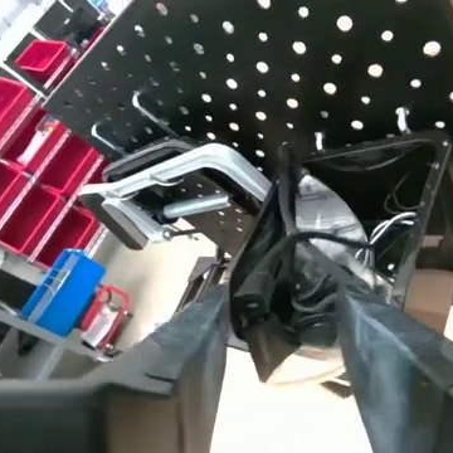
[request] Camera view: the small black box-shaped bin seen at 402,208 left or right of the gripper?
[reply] Right
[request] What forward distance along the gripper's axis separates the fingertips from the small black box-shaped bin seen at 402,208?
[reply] 0.117 metres
